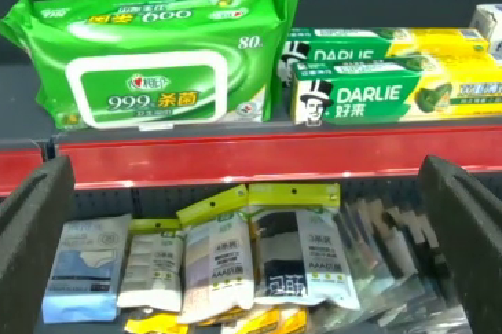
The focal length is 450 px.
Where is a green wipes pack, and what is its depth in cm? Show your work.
Position in the image: (157, 58)
Endpoints: (35, 67), (281, 48)
Span in the image = sqrt((281 - 35)^2 + (67 - 48)^2) = 247 px
True span ≈ 18.0 cm
Depth = focal length * true span / span in the image = 450 * 18.0 / 247 = 32.8 cm
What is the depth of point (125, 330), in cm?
73.0
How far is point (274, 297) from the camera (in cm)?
68.5
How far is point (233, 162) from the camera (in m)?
0.397
